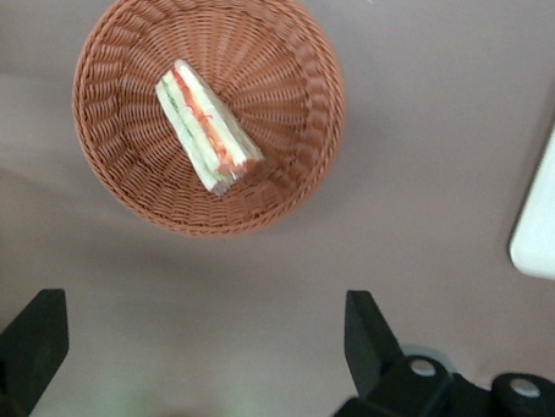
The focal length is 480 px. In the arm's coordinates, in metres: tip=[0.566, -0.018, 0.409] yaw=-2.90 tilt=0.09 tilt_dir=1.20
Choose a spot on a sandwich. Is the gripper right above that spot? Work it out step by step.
Sandwich: at (221, 152)
Spot straight below the gripper: (251, 108)
Offset right in the picture ≈ -0.025 m
Offset up in the picture ≈ -0.026 m
Picture right, in the arm's axes = (cos(yaw), sin(yaw)) = (cos(-2.90), sin(-2.90)) = (-0.971, -0.239)
Picture up, in the arm's axes = (-sin(yaw), cos(yaw)) = (0.239, -0.971)
Move = offset right · picture right + offset up · picture up = -0.025 · (-0.971, -0.239) + (-0.026) · (0.239, -0.971) = (0.018, 0.031) m
Goal = tip + move = (0.566, -0.018) + (0.018, 0.031) = (0.584, 0.013) m
Distance to move = √(0.018² + 0.031²) = 0.036 m
Lined up (within 0.02 m)? 0.036 ≥ 0.02, so no
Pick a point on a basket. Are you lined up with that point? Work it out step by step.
Basket: at (257, 47)
Spot straight below the gripper: (251, 108)
Offset right in the picture ≈ 0.007 m
Offset up in the picture ≈ 0.069 m
Picture right, in the arm's axes = (cos(yaw), sin(yaw)) = (cos(-2.90), sin(-2.90)) = (-0.971, -0.239)
Picture up, in the arm's axes = (-sin(yaw), cos(yaw)) = (0.239, -0.971)
Move = offset right · picture right + offset up · picture up = 0.007 · (-0.971, -0.239) + 0.069 · (0.239, -0.971) = (0.010, -0.069) m
Goal = tip + move = (0.566, -0.018) + (0.010, -0.069) = (0.576, -0.087) m
Distance to move = √(0.010² + (-0.069)²) = 0.070 m
Lined up (within 0.02 m)? 0.070 ≥ 0.02, so no
